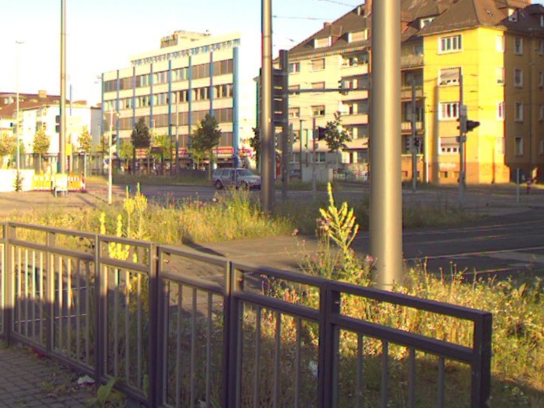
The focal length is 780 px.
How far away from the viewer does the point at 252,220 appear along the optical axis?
1828 centimetres

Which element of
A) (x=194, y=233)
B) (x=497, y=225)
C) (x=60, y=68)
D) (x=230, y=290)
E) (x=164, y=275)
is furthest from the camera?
(x=60, y=68)

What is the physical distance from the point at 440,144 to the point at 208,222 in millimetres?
68647

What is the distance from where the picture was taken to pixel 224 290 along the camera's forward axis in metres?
9.21

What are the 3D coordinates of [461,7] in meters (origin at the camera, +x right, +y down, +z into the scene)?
(18.42, -19.08, 82.39)

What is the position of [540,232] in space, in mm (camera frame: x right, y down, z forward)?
(5388, 522, 17746)

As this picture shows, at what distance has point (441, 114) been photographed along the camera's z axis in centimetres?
8304

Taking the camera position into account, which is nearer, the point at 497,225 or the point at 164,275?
the point at 164,275

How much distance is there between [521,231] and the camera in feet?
59.9

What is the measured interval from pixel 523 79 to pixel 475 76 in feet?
26.5

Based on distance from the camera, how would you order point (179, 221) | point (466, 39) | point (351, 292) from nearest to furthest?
point (351, 292) < point (179, 221) < point (466, 39)

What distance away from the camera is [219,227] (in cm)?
1636

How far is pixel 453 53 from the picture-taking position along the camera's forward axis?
8165cm

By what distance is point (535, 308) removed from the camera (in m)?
7.75

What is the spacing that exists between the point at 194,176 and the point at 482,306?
5713 centimetres

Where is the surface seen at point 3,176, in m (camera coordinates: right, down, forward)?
(-17.28, -1.66, 47.87)

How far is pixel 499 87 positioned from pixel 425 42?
8.22m

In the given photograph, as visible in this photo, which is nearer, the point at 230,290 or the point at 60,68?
the point at 230,290

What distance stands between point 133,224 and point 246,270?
14.8 feet

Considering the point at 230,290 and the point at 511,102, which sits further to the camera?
the point at 511,102

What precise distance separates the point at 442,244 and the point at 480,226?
4.74 meters

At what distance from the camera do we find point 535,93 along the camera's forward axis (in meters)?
86.8

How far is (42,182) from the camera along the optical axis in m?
49.2
